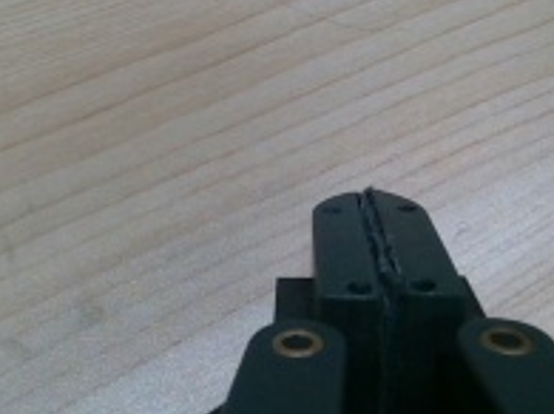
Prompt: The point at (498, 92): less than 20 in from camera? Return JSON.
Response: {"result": true}

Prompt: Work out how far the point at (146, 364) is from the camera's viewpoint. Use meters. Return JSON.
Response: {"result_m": 0.13}

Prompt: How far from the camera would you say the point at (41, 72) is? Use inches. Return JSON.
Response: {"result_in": 6}

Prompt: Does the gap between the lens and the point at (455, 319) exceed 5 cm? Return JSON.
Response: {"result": true}

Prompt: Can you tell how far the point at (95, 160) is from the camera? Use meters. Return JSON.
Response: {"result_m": 0.15}

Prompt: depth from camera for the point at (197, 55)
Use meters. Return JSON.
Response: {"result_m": 0.17}

